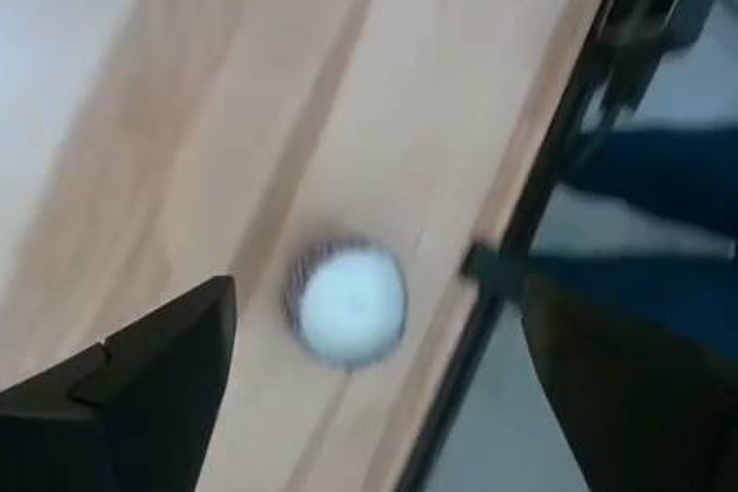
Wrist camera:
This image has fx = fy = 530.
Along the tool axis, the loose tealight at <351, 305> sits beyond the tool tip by 0.131 meters.
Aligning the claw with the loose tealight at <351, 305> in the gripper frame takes 0.002 meters to the left and 0.075 meters down.
